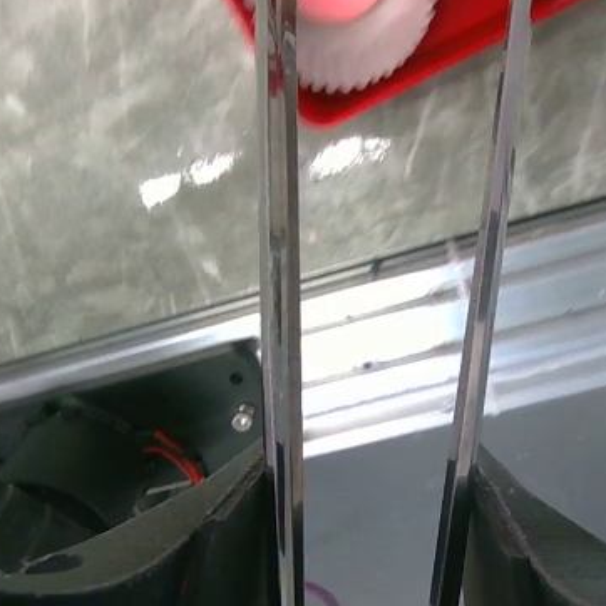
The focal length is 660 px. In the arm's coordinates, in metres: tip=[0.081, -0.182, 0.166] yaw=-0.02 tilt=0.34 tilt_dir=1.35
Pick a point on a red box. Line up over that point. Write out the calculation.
Red box: pixel (467, 24)
Going straight down, the gripper lands at: (366, 218)
Error right in the picture ≈ 0.038 m
Error up in the picture ≈ 0.078 m
Picture right, in the arm's axes = (cos(yaw), sin(yaw)) = (cos(-0.02), sin(-0.02)) = (1.000, -0.020)
Picture up, in the arm's axes = (-sin(yaw), cos(yaw)) = (0.020, 1.000)
Move = error right × picture right + error up × picture up = 0.038 × (1.000, -0.020) + 0.078 × (0.020, 1.000) = (0.040, 0.077) m
New position = tip + move = (0.081, -0.182) + (0.040, 0.077) = (0.121, -0.105) m
Distance to move = √(0.040² + 0.077²) = 0.087 m
Lined up before the move (within 0.02 m)? 0.087 ≥ 0.02, so no
